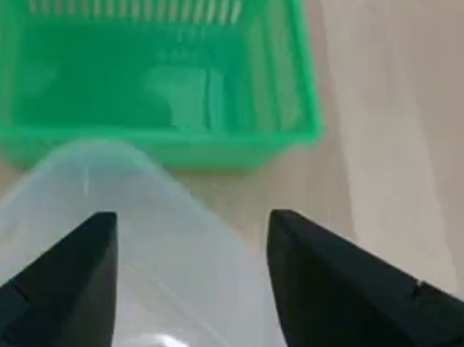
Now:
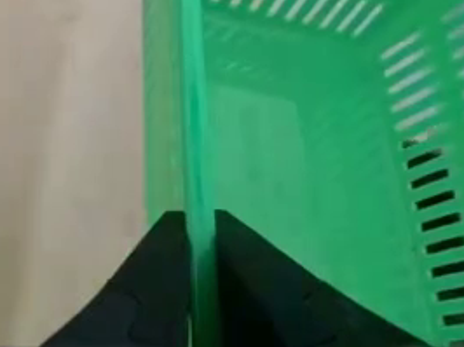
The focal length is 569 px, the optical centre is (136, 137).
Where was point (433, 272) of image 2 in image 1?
out of view
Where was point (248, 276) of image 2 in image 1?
on the gripper
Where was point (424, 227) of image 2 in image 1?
out of view
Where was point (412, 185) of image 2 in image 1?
out of view
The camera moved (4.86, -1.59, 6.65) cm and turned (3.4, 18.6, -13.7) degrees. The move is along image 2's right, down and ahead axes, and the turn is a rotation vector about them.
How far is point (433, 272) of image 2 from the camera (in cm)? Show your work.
In image 1: out of view, so can't triangulate
Depth by eye ~ 18.2 cm
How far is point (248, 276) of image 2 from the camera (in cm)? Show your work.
In image 1: it moves with the camera, so can't triangulate
Depth by eye ~ 7.7 cm
